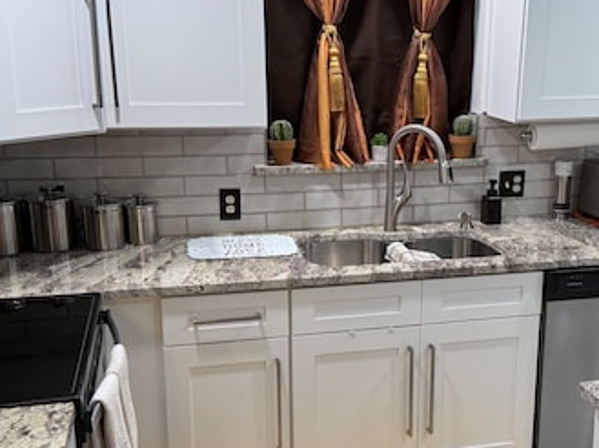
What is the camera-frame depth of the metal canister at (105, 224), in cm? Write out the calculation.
Edge pixels: (102, 196), (102, 251)
Physical size parallel to the image plane ≈ 18.9 cm
Size in the image = 251 - 196 = 55 px
Focal length ≈ 810 px
Depth = focal length * physical size / size in the image = 810 * 18.9 / 55 = 278.3 cm
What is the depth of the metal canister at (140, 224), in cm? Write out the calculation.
Edge pixels: (139, 195), (143, 246)
Physical size parallel to the image plane ≈ 17.9 cm
Size in the image = sqrt((143 - 139)^2 + (246 - 195)^2) = 51 px
Depth = focal length * physical size / size in the image = 810 * 17.9 / 51 = 284.3 cm
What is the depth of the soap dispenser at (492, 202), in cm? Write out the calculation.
Edge pixels: (491, 179), (491, 225)
Physical size parallel to the image plane ≈ 18.3 cm
Size in the image = 225 - 179 = 46 px
Depth = focal length * physical size / size in the image = 810 * 18.3 / 46 = 322.2 cm
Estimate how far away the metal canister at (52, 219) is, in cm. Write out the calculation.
Edge pixels: (50, 187), (53, 253)
Physical size parallel to the image plane ≈ 22.5 cm
Size in the image = sqrt((53 - 50)^2 + (253 - 187)^2) = 66 px
Depth = focal length * physical size / size in the image = 810 * 22.5 / 66 = 276.1 cm
